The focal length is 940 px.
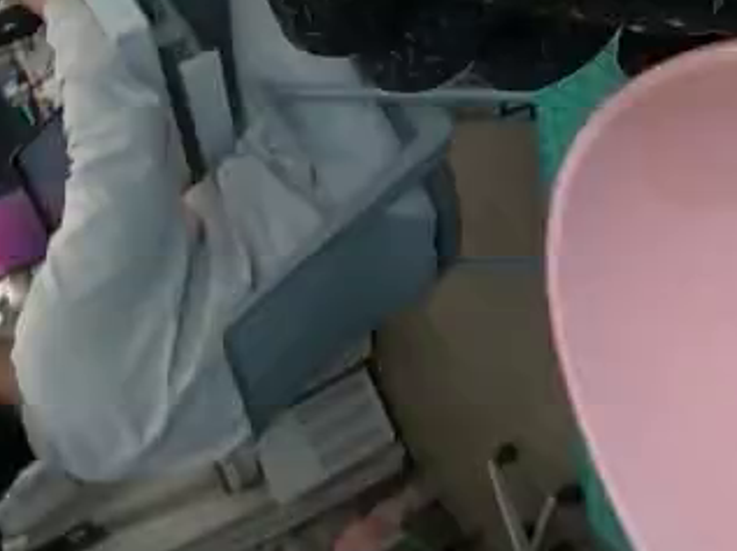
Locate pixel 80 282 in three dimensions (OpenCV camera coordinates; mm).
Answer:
(-292, 5, 972)

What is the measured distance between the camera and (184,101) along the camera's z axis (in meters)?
1.00

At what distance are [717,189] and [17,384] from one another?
99.9cm

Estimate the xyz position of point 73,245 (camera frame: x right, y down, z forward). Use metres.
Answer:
(-0.297, -0.032, 0.961)

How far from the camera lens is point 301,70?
98.8 centimetres

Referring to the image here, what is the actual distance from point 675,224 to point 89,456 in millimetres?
973

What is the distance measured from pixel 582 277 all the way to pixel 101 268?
825 mm

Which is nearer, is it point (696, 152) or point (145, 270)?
point (696, 152)

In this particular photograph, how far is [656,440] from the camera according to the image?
0.23 meters

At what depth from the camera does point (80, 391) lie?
3.370 ft

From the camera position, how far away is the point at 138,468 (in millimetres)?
1095

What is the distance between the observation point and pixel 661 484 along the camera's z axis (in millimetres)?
227

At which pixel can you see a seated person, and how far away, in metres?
(142,254), 0.975 metres

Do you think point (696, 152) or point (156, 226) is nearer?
point (696, 152)

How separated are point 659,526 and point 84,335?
853 millimetres

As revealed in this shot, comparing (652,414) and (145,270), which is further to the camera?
(145,270)

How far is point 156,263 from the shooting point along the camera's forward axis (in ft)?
3.27

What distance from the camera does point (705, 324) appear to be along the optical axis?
21.3 cm
